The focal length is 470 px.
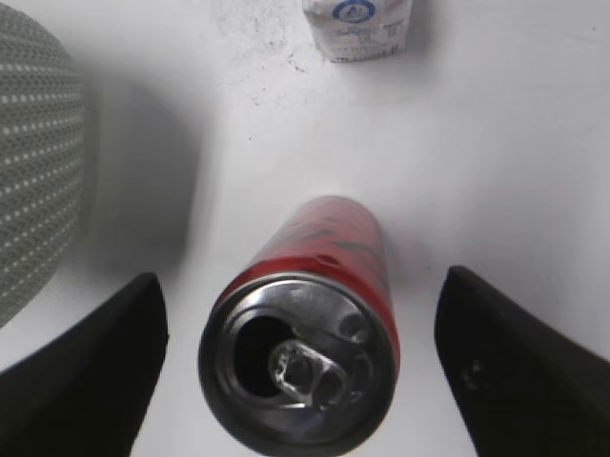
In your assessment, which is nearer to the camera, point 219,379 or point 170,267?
point 219,379

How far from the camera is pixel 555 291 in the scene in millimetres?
249

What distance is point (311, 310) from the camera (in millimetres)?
121

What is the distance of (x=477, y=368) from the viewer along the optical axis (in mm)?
100

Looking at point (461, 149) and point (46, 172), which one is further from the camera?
point (461, 149)

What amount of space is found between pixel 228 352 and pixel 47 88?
0.154 metres

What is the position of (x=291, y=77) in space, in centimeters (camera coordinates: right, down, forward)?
(-0.8, -7.1, 24.9)

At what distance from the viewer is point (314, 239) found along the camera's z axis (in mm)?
148

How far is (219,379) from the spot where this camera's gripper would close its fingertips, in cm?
3.1

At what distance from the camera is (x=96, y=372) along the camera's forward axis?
83mm

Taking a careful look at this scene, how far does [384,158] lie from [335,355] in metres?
0.148

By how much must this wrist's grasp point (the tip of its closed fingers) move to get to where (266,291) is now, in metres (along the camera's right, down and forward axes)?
(-0.009, -0.004, 0.002)

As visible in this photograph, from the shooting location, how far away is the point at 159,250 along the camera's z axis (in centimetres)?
27.4

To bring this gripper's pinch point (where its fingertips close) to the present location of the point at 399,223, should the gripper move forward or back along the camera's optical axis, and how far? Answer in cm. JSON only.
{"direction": "forward", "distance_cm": 13.2}

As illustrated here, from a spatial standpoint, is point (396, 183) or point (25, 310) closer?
point (396, 183)

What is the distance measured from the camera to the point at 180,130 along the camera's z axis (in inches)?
10.28

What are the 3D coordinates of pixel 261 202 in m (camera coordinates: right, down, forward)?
(-0.025, -0.005, 0.261)

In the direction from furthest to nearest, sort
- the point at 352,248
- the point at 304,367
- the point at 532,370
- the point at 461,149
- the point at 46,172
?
the point at 461,149 → the point at 46,172 → the point at 352,248 → the point at 304,367 → the point at 532,370

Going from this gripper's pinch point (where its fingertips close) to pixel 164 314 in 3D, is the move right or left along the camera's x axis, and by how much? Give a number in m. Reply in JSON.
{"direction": "left", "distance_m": 0.035}

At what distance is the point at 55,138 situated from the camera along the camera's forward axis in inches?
8.27

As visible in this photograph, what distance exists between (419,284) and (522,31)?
0.138 m

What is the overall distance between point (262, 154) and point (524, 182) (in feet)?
0.453

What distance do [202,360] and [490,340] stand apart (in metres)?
0.075

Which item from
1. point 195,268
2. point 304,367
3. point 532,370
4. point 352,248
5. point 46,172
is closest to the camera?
point 532,370

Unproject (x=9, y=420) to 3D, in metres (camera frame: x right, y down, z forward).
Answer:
(-0.039, 0.027, 0.062)

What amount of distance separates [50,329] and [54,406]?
0.258 meters

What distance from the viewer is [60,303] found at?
0.943 feet
